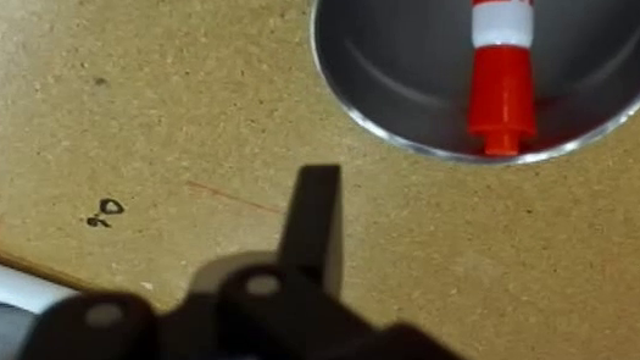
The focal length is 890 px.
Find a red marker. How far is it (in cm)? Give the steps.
Position in the image: (501, 120)
Edge pixels: (472, 25), (532, 25)
Size in pixels = 532 − 472 = 60 px
True size ≈ 1.6 cm
Distance = focal length × true size / size in pixels = 890 × 1.6 / 60 = 23.7 cm
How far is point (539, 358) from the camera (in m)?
0.534
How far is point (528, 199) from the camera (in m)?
0.431
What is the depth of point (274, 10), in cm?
35.9
